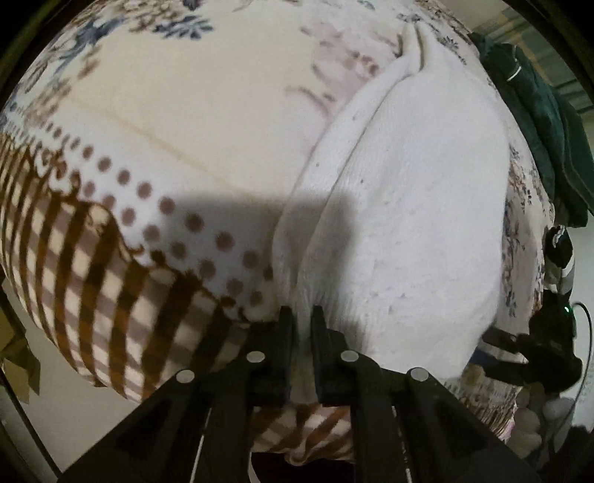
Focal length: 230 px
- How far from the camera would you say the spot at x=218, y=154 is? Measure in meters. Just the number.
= 0.129
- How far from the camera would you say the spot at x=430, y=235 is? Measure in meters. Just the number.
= 0.158
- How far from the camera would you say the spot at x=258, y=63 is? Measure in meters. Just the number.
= 0.147
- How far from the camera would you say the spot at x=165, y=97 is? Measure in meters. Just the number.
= 0.117
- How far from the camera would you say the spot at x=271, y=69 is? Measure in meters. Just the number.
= 0.150
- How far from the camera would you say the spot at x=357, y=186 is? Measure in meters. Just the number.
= 0.136
